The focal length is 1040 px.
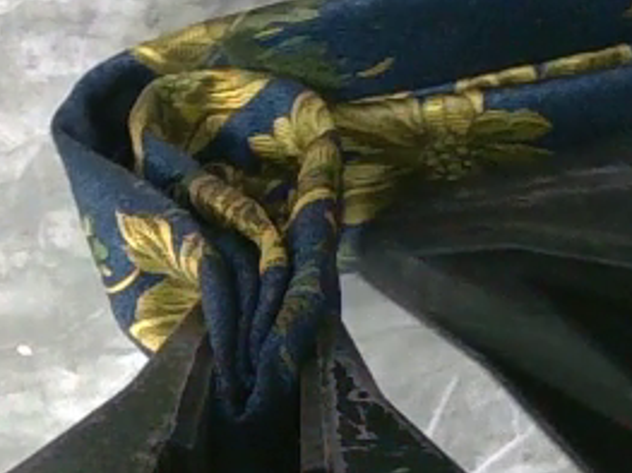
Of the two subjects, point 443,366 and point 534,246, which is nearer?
point 534,246

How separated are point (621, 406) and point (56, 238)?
106 mm

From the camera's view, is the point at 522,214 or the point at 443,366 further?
the point at 443,366

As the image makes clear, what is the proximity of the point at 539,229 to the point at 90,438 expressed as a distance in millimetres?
69

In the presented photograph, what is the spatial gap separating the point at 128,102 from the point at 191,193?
0.081 ft

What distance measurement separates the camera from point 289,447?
0.093 m

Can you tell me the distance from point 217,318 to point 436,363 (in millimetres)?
93

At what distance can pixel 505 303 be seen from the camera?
154 mm

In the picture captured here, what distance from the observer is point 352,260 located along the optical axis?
17.3 cm

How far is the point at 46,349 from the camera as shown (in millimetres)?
211

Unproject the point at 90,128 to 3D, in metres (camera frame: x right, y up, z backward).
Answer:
(-0.034, 0.017, -0.158)

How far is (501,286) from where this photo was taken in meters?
0.152

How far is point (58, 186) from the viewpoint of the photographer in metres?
0.188

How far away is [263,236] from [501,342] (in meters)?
0.046

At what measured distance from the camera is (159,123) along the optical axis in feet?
0.518

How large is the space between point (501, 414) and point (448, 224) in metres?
0.082

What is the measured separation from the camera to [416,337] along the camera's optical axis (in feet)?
0.686

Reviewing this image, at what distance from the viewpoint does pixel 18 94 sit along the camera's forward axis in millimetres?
177

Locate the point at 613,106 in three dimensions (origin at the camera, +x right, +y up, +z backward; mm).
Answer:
(47, 20, -161)

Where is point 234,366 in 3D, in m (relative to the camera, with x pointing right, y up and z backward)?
(-0.009, -0.015, -0.117)
